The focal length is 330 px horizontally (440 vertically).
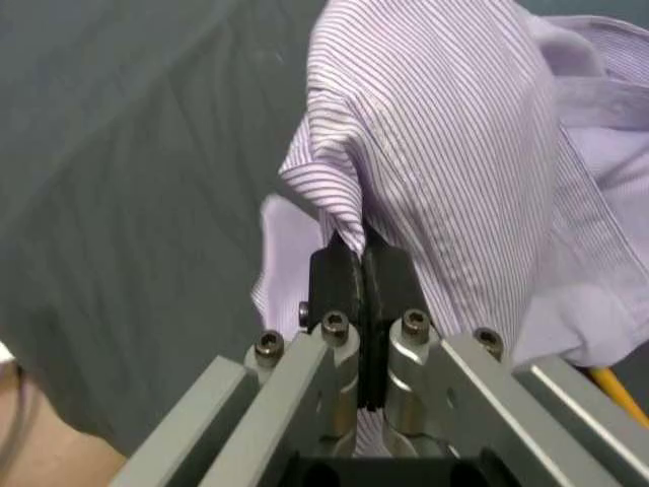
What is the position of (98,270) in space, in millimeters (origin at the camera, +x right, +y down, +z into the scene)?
(-168, 13, 248)

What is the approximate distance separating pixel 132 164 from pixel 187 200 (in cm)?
5.9

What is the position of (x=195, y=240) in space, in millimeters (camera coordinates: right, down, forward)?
(-100, -4, 261)

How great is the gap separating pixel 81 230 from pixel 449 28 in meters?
0.28

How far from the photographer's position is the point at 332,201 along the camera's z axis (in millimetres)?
127

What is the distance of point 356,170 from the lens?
134mm

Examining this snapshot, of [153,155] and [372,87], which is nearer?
[372,87]

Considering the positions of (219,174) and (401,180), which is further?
(219,174)

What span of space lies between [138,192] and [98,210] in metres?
0.03

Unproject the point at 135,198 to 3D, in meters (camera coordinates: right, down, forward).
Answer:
(-0.155, -0.031, 0.273)

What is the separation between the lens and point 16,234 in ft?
0.85

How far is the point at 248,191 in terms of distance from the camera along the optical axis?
0.29 m

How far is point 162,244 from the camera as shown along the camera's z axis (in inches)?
10.12

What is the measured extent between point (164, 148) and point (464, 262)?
268mm

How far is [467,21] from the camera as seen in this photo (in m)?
0.15

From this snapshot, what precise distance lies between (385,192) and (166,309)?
0.18 meters

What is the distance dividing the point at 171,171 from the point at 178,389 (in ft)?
0.47

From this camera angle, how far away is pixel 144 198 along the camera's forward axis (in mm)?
274

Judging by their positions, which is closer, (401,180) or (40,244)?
(401,180)

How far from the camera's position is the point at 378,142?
0.418ft

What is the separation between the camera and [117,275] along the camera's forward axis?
247mm
